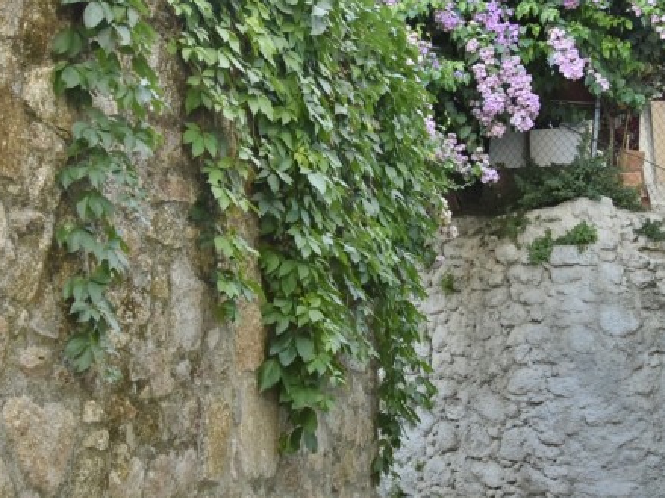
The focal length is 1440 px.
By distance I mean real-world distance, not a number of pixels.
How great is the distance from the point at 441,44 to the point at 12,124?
7676 mm

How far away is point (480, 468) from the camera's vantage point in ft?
37.0

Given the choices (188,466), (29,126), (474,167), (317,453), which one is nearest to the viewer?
(29,126)

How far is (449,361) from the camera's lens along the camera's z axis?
38.3 ft

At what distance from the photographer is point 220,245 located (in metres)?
4.61

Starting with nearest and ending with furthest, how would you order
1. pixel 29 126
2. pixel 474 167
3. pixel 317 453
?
pixel 29 126
pixel 317 453
pixel 474 167

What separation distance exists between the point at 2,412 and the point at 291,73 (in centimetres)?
178

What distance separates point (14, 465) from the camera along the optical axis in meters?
3.80

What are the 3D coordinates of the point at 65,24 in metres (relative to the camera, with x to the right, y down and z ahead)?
(-0.73, -0.62, 4.00)

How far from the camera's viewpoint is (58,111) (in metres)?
3.97

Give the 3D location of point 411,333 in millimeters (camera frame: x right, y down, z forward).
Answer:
(352, 379, 6423)

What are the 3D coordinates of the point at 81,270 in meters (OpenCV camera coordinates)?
(-0.69, 0.06, 4.01)

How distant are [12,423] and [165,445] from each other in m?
0.73

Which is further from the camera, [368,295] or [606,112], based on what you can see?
[606,112]

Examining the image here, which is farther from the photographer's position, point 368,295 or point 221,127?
point 368,295

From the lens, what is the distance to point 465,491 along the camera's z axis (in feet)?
37.2

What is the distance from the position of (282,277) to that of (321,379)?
0.41 metres

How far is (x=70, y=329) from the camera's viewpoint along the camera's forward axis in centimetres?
399

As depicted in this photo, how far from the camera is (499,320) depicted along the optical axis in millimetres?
11442

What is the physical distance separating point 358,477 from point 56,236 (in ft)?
8.45

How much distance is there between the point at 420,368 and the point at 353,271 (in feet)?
3.81

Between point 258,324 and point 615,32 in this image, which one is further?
point 615,32

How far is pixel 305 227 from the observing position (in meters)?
5.07
